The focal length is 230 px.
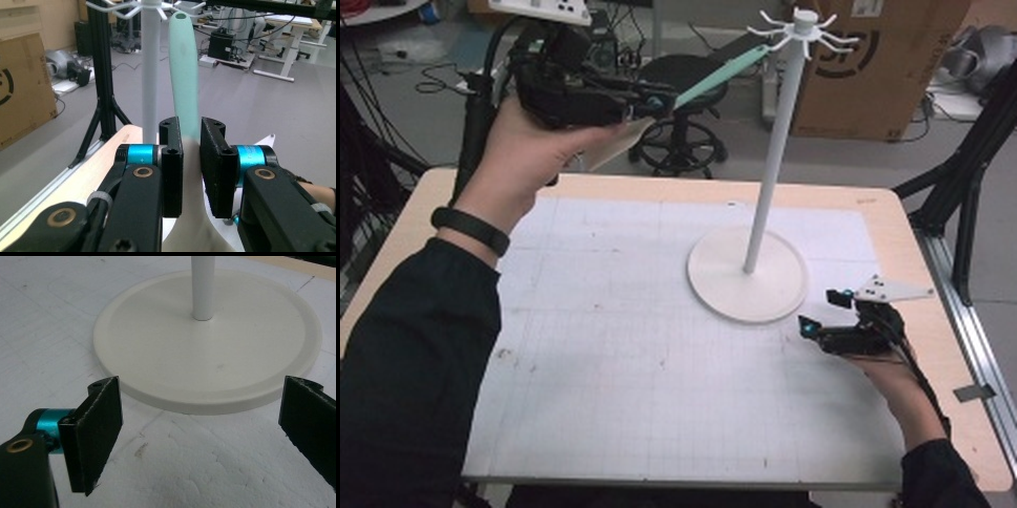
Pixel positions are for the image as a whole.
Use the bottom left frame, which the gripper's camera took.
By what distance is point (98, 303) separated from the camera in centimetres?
27.0

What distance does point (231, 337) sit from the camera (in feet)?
0.63

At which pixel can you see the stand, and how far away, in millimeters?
(207, 341), 191 millimeters

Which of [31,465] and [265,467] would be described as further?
[265,467]

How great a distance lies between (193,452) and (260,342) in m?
0.11

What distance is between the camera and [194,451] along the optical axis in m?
0.14

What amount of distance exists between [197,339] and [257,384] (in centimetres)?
6.5

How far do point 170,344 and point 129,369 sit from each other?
1.65 inches

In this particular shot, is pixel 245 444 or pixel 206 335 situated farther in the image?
pixel 206 335

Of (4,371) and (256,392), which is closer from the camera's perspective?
(256,392)

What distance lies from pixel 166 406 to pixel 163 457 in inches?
1.38

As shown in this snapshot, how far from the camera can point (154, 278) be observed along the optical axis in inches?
11.01

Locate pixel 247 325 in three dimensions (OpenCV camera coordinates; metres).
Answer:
(0.071, -0.051, 0.201)

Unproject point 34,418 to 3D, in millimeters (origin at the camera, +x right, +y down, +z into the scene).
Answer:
(-44, 12, 76)

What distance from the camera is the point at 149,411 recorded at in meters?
0.16

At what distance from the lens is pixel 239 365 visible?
169mm

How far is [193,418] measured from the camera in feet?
0.51

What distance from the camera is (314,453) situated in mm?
79
